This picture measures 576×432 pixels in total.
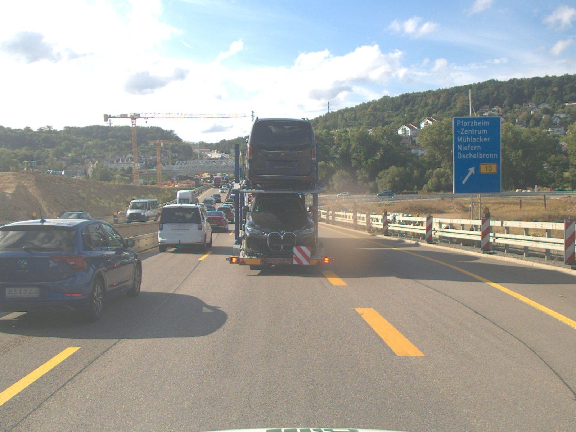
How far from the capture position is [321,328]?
7.71m

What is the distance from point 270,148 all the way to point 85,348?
28.7ft

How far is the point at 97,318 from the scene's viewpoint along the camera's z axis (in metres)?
8.24

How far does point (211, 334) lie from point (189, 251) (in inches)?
626

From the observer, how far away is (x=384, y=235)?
33524 mm

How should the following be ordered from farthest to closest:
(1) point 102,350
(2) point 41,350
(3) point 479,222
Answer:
(3) point 479,222 > (2) point 41,350 > (1) point 102,350

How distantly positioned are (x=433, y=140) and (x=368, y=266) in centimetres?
955

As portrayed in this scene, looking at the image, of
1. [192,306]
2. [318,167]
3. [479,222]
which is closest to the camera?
[192,306]

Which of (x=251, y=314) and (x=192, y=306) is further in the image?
(x=192, y=306)

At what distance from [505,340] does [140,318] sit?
5.13m

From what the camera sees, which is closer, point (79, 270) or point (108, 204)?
point (79, 270)

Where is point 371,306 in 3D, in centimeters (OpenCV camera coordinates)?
(137, 142, 962)

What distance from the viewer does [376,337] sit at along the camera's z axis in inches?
285

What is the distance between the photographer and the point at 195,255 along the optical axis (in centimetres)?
2134

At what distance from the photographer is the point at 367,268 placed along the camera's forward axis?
15.8 m

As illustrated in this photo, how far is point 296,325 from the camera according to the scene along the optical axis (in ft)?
26.0

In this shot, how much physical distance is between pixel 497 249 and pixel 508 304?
12.0m

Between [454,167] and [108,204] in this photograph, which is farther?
[108,204]

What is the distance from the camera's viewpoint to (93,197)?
75842 mm

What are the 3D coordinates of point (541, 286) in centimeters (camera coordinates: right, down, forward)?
(518, 138, 1195)

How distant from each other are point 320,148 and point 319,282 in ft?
19.5

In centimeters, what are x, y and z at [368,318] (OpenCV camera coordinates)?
(118, 143, 853)

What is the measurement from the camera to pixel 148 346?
6802 mm
